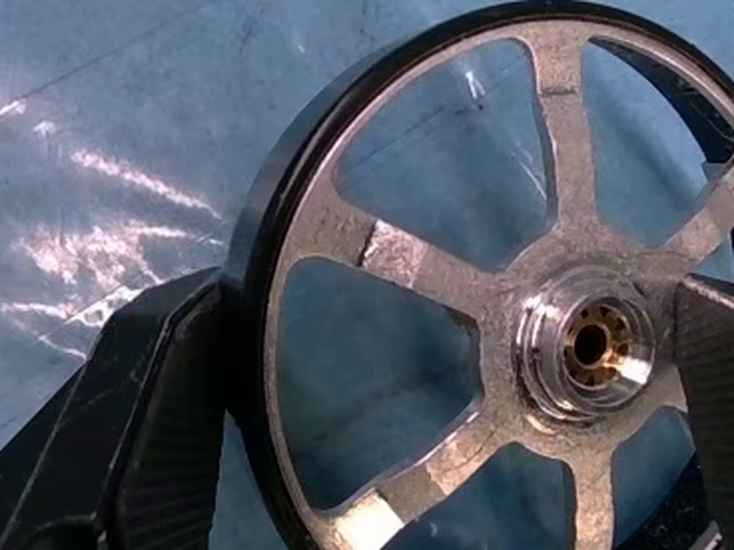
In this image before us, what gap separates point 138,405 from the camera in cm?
7.0

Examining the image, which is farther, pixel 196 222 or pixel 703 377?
pixel 196 222

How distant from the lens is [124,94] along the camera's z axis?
0.117 meters

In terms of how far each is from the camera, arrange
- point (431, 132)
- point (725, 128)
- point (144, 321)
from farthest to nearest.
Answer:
1. point (431, 132)
2. point (725, 128)
3. point (144, 321)

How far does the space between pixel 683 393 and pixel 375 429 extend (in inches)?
1.70

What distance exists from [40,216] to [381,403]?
0.056m

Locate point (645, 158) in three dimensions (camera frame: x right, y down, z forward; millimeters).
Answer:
(48, -20, 134)

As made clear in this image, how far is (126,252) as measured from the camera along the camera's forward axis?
0.372 feet

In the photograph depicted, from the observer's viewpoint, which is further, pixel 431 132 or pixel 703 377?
pixel 431 132

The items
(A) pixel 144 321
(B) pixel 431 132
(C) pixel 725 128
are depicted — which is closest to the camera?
(A) pixel 144 321

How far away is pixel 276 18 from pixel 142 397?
7.5 cm

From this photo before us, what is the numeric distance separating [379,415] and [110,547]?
0.060 meters

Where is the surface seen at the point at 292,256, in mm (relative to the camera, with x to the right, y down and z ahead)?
(-8, -2, 88)

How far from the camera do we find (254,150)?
119mm

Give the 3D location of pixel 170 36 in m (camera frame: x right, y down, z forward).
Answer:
(-0.031, -0.037, 0.120)

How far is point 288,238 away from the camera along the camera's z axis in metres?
0.087

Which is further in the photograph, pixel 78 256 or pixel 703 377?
pixel 78 256

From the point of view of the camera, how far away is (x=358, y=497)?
97mm

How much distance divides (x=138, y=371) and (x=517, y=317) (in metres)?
0.044

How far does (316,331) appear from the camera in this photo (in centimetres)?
11.8

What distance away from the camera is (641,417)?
101mm

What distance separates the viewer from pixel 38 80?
11.5 cm
